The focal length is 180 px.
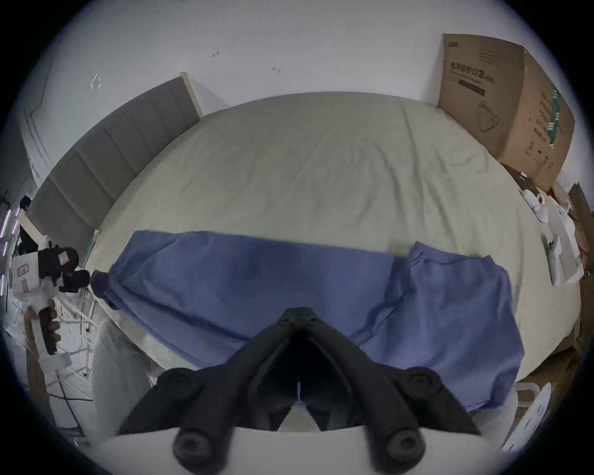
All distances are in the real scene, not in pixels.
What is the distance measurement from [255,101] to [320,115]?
1.885ft

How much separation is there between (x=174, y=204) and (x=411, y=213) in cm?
44.7

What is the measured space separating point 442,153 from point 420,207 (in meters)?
0.245

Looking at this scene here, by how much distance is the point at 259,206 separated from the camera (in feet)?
0.877

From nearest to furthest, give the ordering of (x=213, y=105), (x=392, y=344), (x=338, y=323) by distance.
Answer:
(x=392, y=344), (x=338, y=323), (x=213, y=105)

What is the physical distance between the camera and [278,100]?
707 millimetres

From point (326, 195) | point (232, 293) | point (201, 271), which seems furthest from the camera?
point (326, 195)

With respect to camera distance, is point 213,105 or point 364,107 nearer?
point 364,107

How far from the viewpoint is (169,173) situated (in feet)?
1.406

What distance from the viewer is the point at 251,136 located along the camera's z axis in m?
0.442

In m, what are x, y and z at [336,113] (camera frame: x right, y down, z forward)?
(0.127, -0.403, 0.469)

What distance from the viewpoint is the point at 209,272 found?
0.208m

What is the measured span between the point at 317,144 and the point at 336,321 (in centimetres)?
34.9

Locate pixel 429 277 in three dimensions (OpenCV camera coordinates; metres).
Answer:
(0.143, 0.043, 0.152)

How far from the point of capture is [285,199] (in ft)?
0.873

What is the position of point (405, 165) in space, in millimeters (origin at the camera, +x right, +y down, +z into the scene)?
(207, -138, 278)

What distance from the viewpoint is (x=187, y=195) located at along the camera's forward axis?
32.7 centimetres

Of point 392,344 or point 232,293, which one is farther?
point 232,293

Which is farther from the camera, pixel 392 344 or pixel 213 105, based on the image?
pixel 213 105

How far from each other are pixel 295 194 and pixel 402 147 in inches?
10.96

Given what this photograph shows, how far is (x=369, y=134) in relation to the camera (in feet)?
1.184

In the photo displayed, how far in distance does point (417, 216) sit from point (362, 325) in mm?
174

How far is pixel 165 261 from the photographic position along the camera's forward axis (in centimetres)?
22.9
